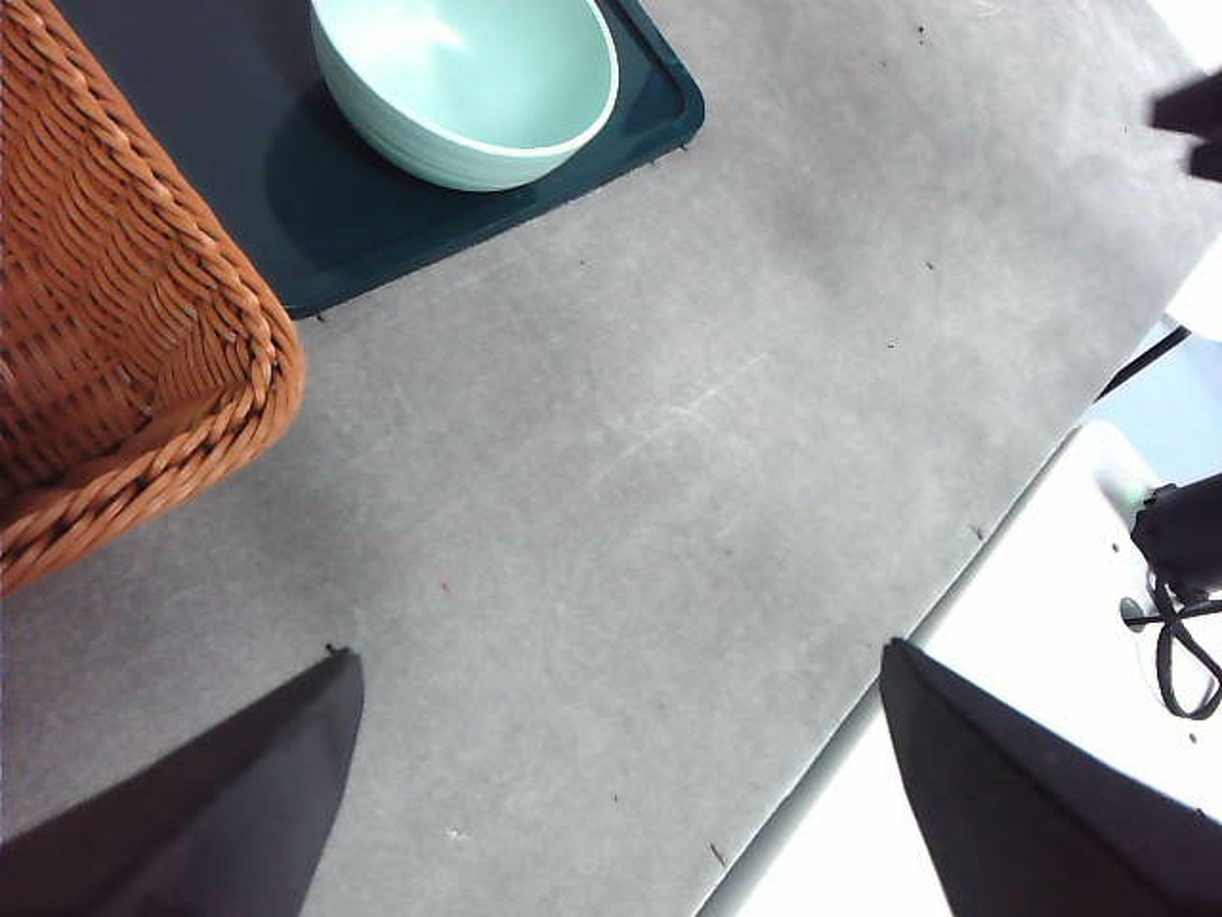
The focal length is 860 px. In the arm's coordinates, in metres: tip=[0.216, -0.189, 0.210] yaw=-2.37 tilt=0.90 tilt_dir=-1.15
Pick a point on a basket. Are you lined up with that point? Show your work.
Basket: pixel (113, 365)
Spot straight below the gripper: (393, 798)
Error right in the picture ≈ -0.106 m
Error up in the picture ≈ 0.123 m
Picture right, in the arm's axes = (cos(yaw), sin(yaw)) = (cos(-2.37), sin(-2.37)) = (-0.717, -0.697)
Picture up, in the arm's axes = (-sin(yaw), cos(yaw)) = (0.697, -0.717)
Move = error right × picture right + error up × picture up = -0.106 × (-0.717, -0.697) + 0.123 × (0.697, -0.717) = (0.162, -0.014) m
Target = tip + move = (0.216, -0.189) + (0.162, -0.014) = (0.378, -0.203) m
Distance to move = √(0.162² + (-0.014)²) = 0.163 m
Lined up (within 0.02 m)? 0.163 ≥ 0.02, so no
